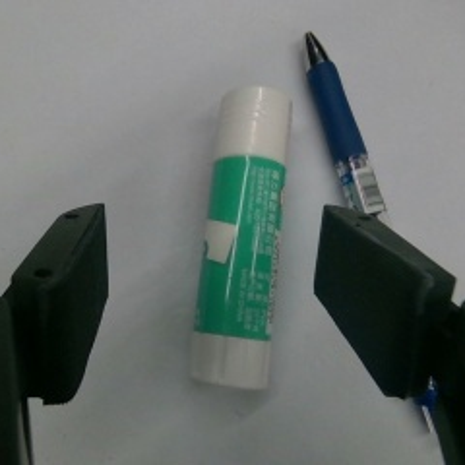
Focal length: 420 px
<question>how wide would u say the glue stick located at column 243, row 250 is
Tell me briefly.</question>
<answer>2.4 cm wide.</answer>
<question>quick check: the pen located at column 347, row 154 or the glue stick located at column 243, row 250 closer to cam? Tell me briefly.</question>
<answer>Should be the glue stick.</answer>
<question>how long the glue stick located at column 243, row 250 in real life
Answer in a sentence.</question>
<answer>It comes to about 9.7 cm.</answer>
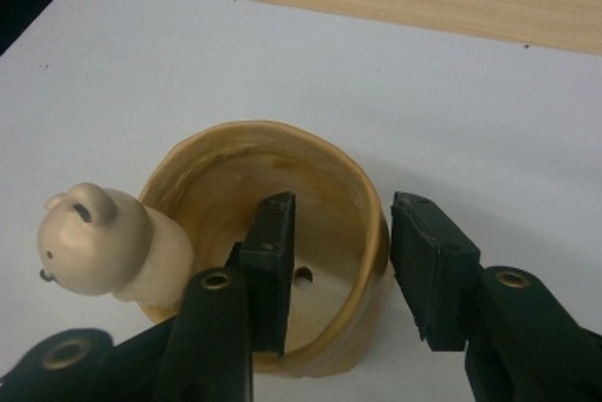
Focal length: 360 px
<question>how wide would u say the bear located at column 96, row 243 is
Tell me briefly.</question>
<answer>2.4 cm wide.</answer>
<question>how long the bear located at column 96, row 243 in real life
Answer in a sentence.</question>
<answer>It comes to about 3.5 cm.</answer>
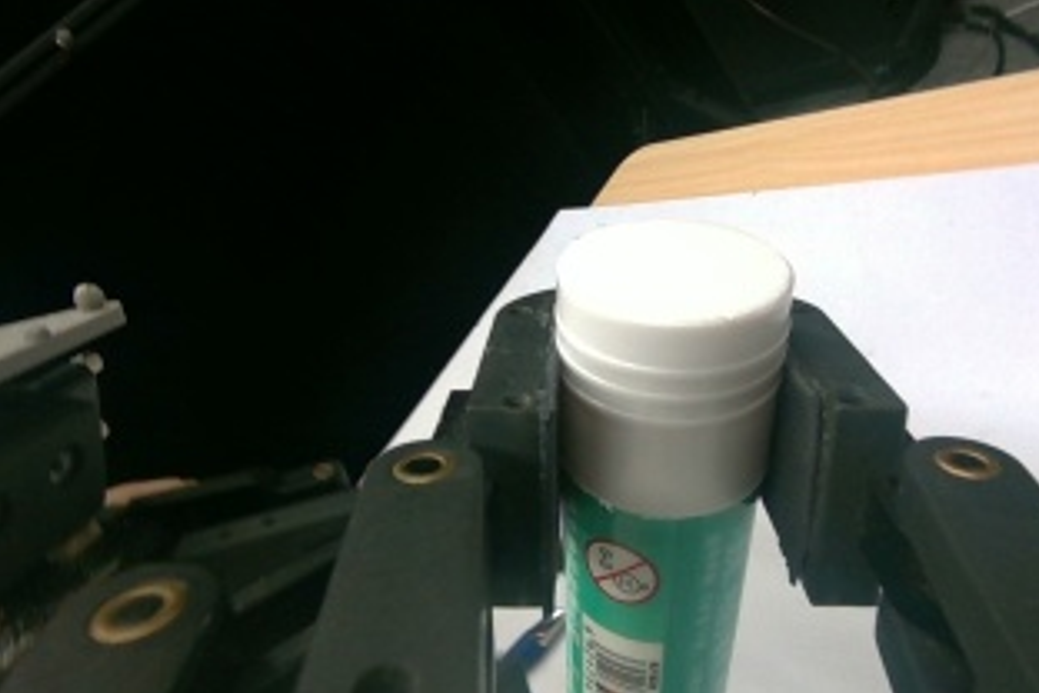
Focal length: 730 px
<question>how wide would u say the white cap located at column 677, row 324 is
Tell me briefly.</question>
<answer>2.4 cm wide.</answer>
<question>how long the white cap located at column 677, row 324 in real life
Answer in a sentence.</question>
<answer>It comes to about 3.6 cm.</answer>
